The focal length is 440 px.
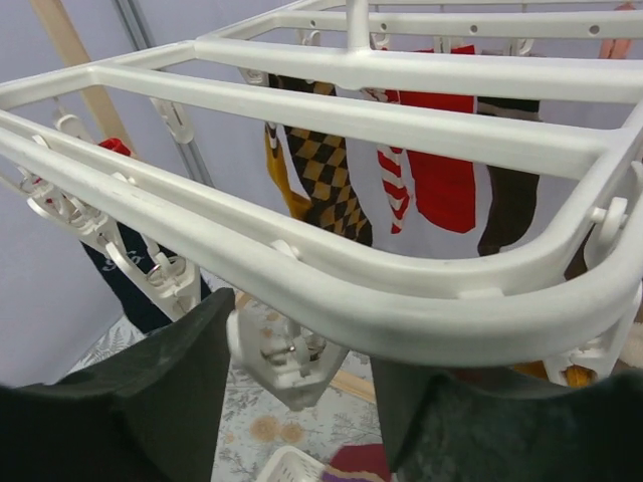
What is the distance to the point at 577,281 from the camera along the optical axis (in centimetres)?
9.0

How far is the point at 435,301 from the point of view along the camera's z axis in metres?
0.087

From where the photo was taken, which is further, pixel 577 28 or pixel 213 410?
pixel 577 28

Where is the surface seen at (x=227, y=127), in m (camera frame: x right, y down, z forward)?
(-0.179, -0.216, 0.819)

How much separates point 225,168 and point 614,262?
2.851 feet

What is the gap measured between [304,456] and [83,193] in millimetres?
440

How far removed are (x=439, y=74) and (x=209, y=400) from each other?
0.210 meters

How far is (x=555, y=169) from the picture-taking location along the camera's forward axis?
0.163m

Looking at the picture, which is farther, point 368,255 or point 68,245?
point 68,245

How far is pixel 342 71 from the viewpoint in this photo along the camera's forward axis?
0.900 feet

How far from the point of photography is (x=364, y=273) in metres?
0.103

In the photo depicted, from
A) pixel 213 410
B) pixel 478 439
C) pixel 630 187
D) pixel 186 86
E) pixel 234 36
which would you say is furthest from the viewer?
pixel 234 36

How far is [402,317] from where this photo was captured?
0.085 m

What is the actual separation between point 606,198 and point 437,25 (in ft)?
0.789

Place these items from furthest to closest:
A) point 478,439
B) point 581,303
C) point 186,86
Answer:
point 186,86, point 581,303, point 478,439

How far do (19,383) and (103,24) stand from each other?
0.624m

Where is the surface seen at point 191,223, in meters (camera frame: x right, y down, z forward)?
(-0.036, -0.005, 0.118)

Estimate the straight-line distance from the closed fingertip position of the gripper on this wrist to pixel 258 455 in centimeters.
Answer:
51.8

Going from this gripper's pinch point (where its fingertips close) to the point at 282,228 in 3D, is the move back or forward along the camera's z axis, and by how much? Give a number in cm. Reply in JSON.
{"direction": "back", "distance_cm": 3.2}

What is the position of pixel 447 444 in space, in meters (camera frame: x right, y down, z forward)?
(0.019, 0.030, 0.064)

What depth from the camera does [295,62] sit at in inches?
11.49

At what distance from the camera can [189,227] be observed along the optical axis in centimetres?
11.7

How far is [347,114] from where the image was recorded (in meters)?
0.210

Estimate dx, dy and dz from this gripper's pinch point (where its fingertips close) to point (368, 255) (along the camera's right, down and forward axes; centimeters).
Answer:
(1.9, -1.7, -4.5)

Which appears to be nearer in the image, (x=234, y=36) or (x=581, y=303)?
(x=581, y=303)

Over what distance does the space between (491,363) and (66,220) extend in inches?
7.99

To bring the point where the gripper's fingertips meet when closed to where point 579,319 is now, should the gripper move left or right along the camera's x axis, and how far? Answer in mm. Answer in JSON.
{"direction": "right", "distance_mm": 57}
